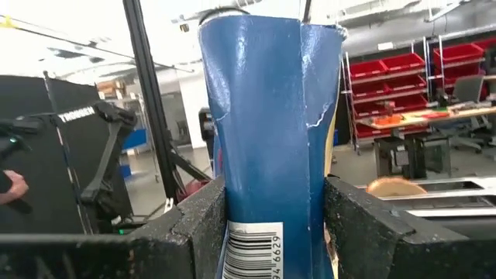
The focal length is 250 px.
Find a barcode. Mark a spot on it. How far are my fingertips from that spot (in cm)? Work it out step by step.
Where the fingertips would meet: pixel (272, 183), depth ~ 10.9 cm
Barcode: pixel (256, 248), depth ~ 8.9 cm
Ahead = object depth - fingertip depth = 8.9 - 10.9 = -2.0 cm
Right of the fingertips ~ -0.8 cm
Down from the fingertips ~ 2.0 cm
Straight-line distance = sqrt(ahead**2 + right**2 + down**2) = sqrt((-2.0)**2 + (-0.8)**2 + 2.0**2) = 2.9 cm
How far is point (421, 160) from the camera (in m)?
2.668
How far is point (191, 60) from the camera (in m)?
4.515
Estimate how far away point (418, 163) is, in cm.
267.7
